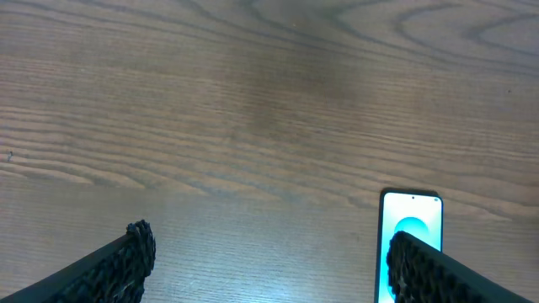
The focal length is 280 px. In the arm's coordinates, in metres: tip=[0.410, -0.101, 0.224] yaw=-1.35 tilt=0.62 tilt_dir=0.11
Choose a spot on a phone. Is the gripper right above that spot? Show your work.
Phone: at (410, 215)
Going straight down, the gripper lands at: (254, 212)
Error right in the picture ≈ 0.186 m
Error up in the picture ≈ -0.003 m
Picture right, in the arm's axes = (cos(yaw), sin(yaw)) = (cos(-1.35), sin(-1.35)) = (0.219, -0.976)
Picture up, in the arm's axes = (-sin(yaw), cos(yaw)) = (0.976, 0.219)
Move = error right × picture right + error up × picture up = 0.186 × (0.219, -0.976) + (-0.003) × (0.976, 0.219) = (0.038, -0.182) m
Goal = tip + move = (0.410, -0.101) + (0.038, -0.182) = (0.448, -0.283) m
Length of the move = √(0.038² + (-0.182)²) = 0.186 m
Lined up (within 0.02 m)? 0.186 ≥ 0.02, so no
